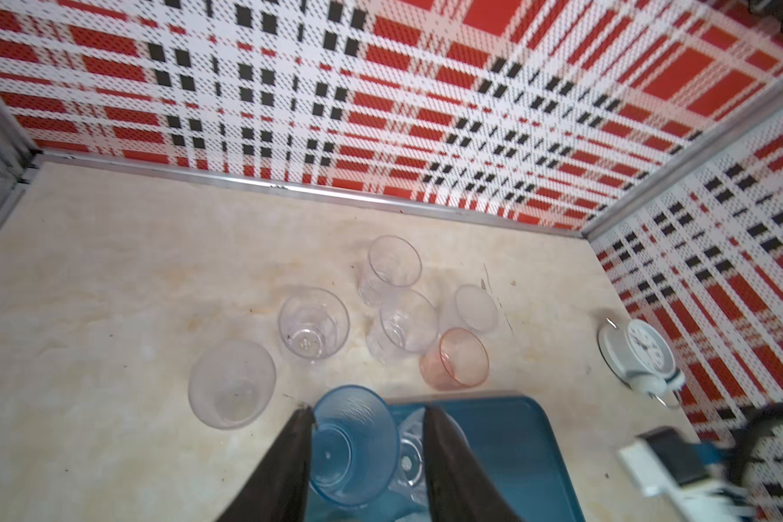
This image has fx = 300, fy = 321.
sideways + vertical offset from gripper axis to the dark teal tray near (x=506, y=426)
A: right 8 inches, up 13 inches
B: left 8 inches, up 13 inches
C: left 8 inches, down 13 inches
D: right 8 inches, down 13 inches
D
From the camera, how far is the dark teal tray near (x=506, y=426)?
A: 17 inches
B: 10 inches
A
